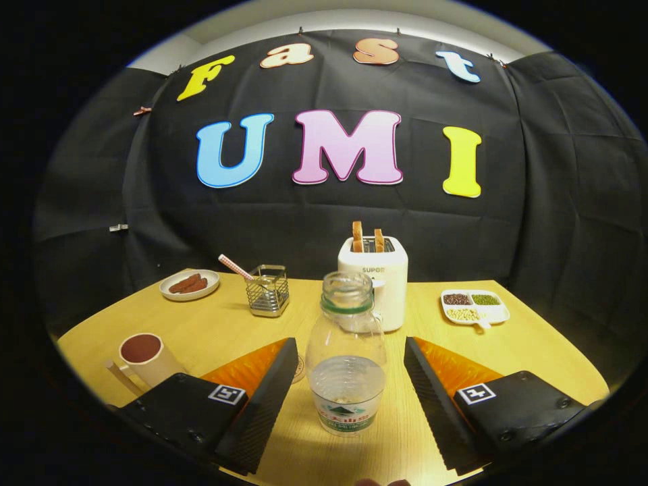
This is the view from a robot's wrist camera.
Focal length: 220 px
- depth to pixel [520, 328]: 27.3 cm
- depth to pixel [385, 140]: 59.5 cm
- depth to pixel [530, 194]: 55.8 cm
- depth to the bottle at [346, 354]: 11.0 cm
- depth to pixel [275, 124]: 62.4 cm
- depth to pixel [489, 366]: 21.0 cm
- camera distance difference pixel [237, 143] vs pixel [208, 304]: 16.1 cm
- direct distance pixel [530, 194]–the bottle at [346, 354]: 95.5 cm
